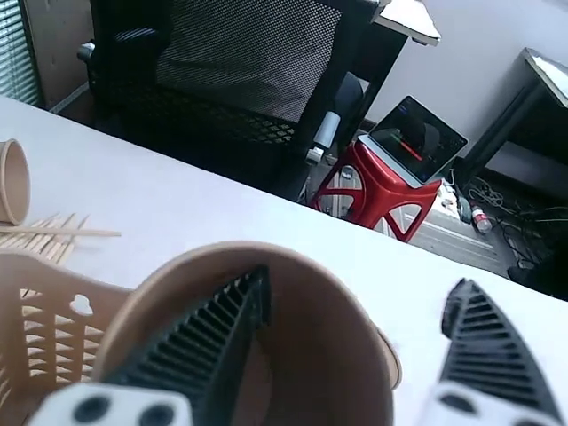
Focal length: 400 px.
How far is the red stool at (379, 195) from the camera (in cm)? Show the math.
True size ≈ 29.6 cm
Edge pixels: (331, 171), (424, 218)
Size in pixels = √((424 - 331)² + (218 - 171)²) = 104 px
Depth = focal length · true size / size in pixels = 400 · 29.6 / 104 = 113.8 cm
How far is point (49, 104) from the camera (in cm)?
96.2
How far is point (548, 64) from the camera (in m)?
1.383
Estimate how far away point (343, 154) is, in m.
1.171
